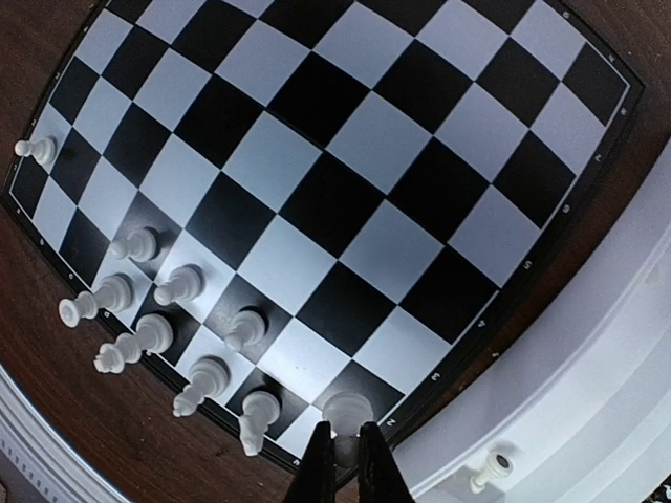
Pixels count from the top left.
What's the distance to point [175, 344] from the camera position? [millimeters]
The depth of point [175, 344] is 157 millimeters.
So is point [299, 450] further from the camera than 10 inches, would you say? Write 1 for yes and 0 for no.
0
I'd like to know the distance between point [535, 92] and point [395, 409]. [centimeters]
The actual distance between point [535, 92] and point [395, 409] is close to 15.8 centimeters.
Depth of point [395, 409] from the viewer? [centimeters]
Looking through the camera, point [395, 409] is about 15.4 centimeters away.
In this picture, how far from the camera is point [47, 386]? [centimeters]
The camera sees point [47, 386] at a depth of 19.1 centimeters.
